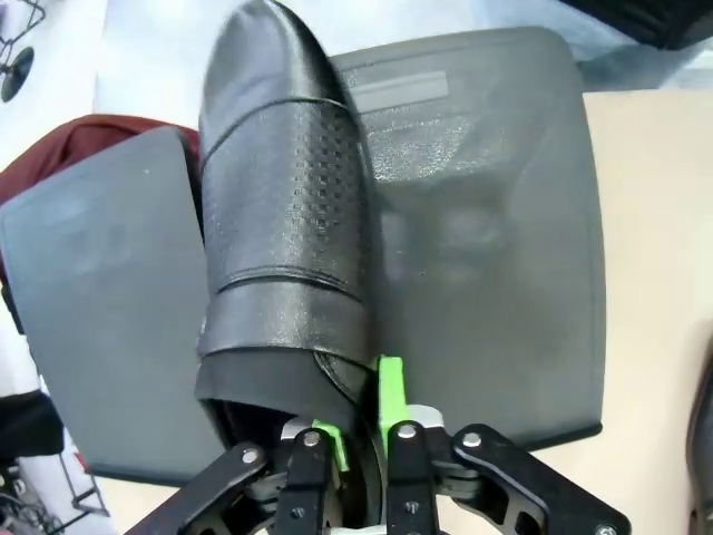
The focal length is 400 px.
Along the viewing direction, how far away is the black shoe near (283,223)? About 12.6 centimetres
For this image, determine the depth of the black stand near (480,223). About 20.2 centimetres
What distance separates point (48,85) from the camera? About 144.7 centimetres
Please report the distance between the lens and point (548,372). About 21.7 centimetres
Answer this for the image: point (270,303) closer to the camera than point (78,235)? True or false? True
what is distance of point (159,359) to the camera About 24.3 centimetres
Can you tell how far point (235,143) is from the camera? About 14.8 centimetres
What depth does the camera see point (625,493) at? About 27.0 centimetres
